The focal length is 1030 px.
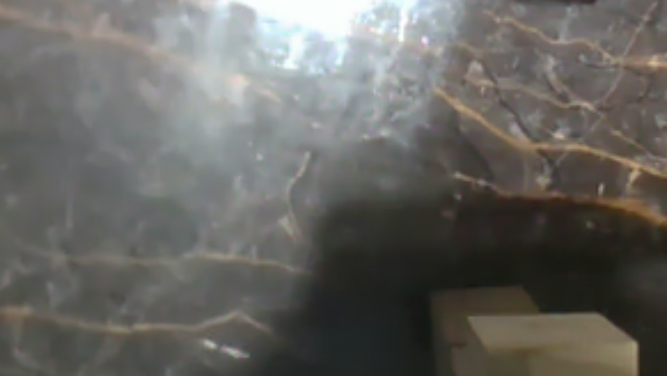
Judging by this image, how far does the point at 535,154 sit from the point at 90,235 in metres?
0.144

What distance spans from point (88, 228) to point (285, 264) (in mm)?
63

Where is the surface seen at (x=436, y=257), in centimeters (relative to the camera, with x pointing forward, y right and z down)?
(33.3, 3.3, 2.3)

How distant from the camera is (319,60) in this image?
0.325m

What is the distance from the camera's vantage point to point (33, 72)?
32.6 centimetres

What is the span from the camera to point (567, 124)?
1.073ft

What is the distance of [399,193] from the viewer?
330 mm

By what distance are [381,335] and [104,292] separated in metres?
0.090

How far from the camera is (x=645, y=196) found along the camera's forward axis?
1.082 feet

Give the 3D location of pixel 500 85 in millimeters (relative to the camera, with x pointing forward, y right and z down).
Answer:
(326, 53, -32)

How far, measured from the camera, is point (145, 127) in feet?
1.078

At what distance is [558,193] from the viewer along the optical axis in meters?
0.330

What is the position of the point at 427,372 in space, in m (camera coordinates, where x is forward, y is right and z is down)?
(0.338, 0.031, 0.061)

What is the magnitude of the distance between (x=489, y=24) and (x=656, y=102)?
5.9 centimetres

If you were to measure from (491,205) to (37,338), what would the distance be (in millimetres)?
152

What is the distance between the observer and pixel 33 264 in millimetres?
334

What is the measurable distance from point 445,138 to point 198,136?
0.078 metres

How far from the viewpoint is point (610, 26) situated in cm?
32.3
